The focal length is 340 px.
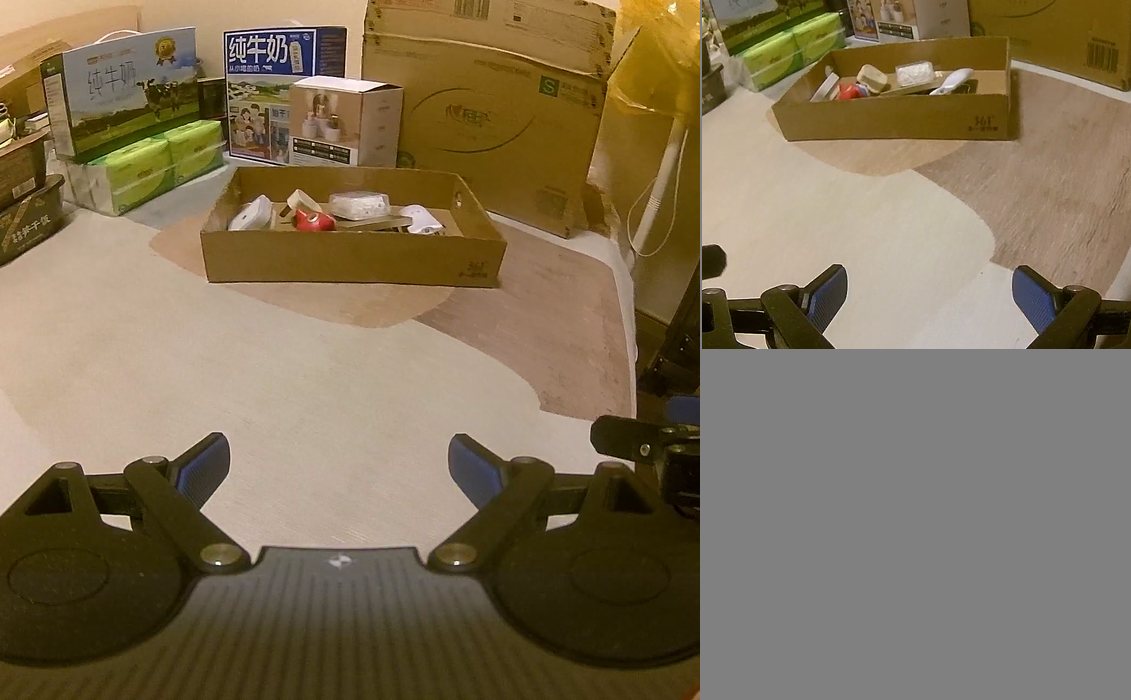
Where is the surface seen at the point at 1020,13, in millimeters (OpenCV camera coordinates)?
(179, -284, 528)

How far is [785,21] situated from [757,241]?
1.968 ft

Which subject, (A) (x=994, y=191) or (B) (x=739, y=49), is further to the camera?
(B) (x=739, y=49)

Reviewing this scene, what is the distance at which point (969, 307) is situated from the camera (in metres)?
0.259

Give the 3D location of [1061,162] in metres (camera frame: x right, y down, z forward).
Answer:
(0.167, -0.015, 0.370)

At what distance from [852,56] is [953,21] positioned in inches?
7.95

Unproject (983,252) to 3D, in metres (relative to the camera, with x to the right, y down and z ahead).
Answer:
(0.060, 0.071, 0.299)

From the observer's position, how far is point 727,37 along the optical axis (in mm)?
647

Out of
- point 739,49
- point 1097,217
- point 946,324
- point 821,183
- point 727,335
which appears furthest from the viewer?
point 739,49

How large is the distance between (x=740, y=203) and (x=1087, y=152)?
17.68 inches

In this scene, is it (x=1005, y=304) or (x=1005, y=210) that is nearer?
(x=1005, y=304)

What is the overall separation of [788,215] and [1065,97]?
1.391 feet

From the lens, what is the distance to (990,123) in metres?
0.405

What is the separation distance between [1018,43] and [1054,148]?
27.8 centimetres

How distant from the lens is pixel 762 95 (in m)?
0.673

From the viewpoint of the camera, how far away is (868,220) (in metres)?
0.353

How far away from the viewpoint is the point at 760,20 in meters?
0.681

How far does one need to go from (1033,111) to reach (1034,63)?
166 mm

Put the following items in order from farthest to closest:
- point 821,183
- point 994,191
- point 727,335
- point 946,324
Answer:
point 821,183, point 994,191, point 946,324, point 727,335

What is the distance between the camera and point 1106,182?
0.332 metres

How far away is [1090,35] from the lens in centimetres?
45.6

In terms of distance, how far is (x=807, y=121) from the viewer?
1.535ft
